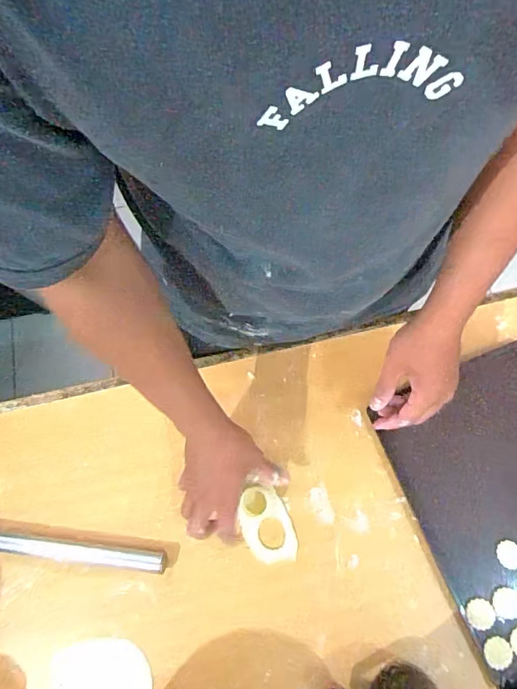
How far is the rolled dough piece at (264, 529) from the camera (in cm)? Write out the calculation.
Edges: (252, 485), (278, 562)
Physical span ≈ 10.5 cm
Span in the image = √((278 − 252)² + (562 − 485)²) = 81 px
Focal length ≈ 460 px
Distance = focal length × physical span ÷ span in the image = 460 × 10.5 ÷ 81 = 59.6 cm
